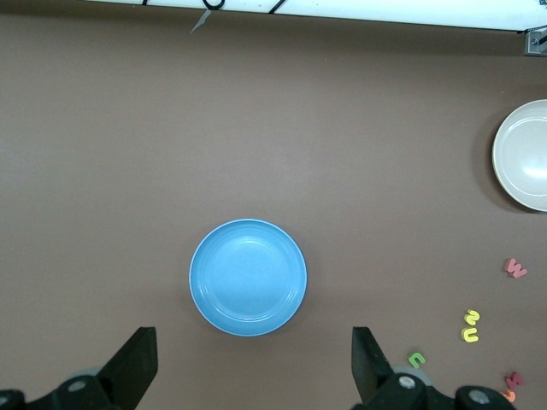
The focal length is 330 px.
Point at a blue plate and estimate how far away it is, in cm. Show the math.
Location: (248, 266)
Edges: (248, 219), (248, 336)
Size in the image = 336 - 219 = 117 px
Actual size ~ 19.7 cm
Depth = focal length * actual size / size in the image = 330 * 19.7 / 117 = 55.6 cm
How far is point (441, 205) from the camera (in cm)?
58.8
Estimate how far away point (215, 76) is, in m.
0.59
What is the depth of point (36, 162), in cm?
58.1
